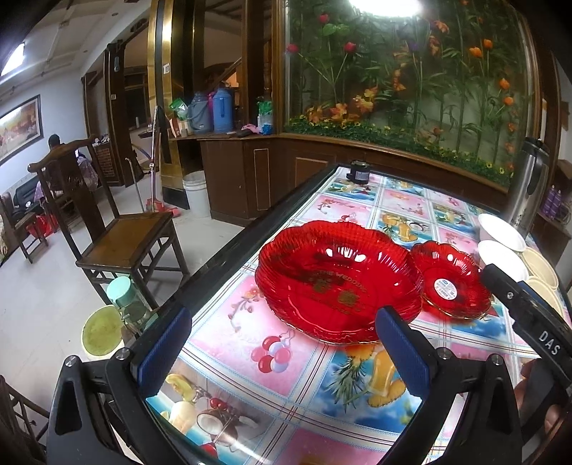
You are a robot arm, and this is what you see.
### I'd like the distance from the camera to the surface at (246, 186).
151.8 cm

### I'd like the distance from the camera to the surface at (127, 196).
243.8 cm

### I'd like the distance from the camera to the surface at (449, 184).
100.8 cm

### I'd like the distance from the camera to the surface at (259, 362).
19.3 cm

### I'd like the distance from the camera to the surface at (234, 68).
135.7 cm

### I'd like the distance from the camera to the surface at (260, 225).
39.7 cm

